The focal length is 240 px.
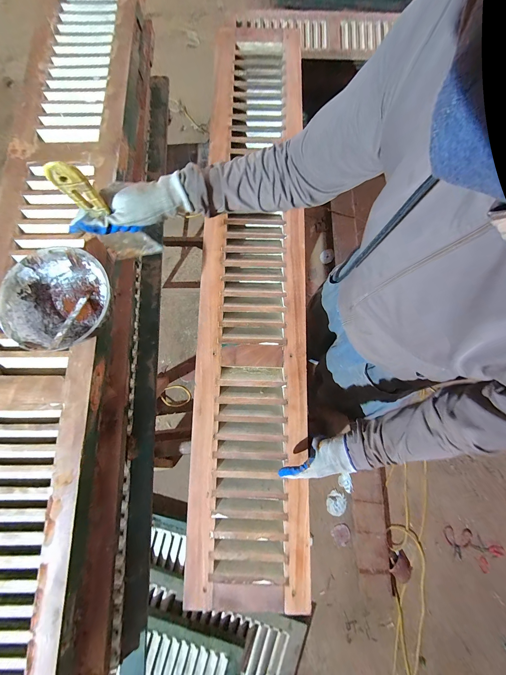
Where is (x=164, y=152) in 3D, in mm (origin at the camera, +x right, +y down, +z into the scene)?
(-286, -600, 786)

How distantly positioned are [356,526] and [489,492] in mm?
670

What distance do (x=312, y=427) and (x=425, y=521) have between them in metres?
1.042

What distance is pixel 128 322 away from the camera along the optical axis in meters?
0.649

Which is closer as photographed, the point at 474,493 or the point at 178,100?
the point at 474,493

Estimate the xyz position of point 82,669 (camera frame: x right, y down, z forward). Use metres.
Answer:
(-0.347, 0.676, 0.493)

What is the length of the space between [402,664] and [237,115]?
2244 millimetres

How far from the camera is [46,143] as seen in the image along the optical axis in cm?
62.0

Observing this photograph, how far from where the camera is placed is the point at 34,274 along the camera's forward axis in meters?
0.502

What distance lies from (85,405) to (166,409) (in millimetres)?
860

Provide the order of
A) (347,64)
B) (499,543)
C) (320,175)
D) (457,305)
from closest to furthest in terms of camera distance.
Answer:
(457,305) → (320,175) → (499,543) → (347,64)

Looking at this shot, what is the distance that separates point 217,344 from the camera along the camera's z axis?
61.7 cm

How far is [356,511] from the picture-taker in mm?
1151

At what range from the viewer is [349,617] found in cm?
111.0

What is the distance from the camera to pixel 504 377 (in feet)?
0.699

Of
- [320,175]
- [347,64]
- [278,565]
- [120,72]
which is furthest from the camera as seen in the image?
[347,64]

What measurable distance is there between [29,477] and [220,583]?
460mm

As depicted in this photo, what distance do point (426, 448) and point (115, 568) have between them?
72.4cm

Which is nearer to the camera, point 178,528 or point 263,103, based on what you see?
point 263,103

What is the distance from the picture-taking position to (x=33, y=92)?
634mm

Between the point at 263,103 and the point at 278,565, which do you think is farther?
the point at 263,103

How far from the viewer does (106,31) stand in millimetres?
673

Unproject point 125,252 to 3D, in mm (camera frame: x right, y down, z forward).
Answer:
(-234, -156, 445)
